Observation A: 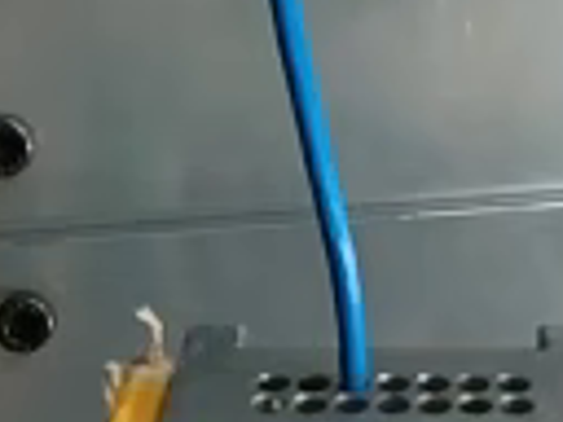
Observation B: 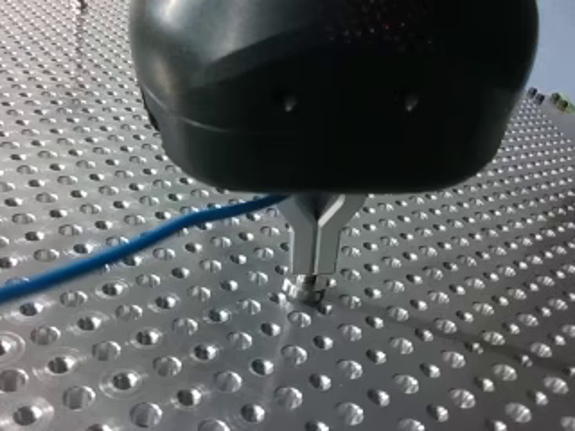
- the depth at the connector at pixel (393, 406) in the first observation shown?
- ~4.4 inches
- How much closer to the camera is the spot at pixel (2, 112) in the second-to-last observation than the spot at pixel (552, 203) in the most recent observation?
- 6.2 inches
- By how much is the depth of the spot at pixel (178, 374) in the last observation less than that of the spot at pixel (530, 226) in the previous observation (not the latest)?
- 2.1 inches
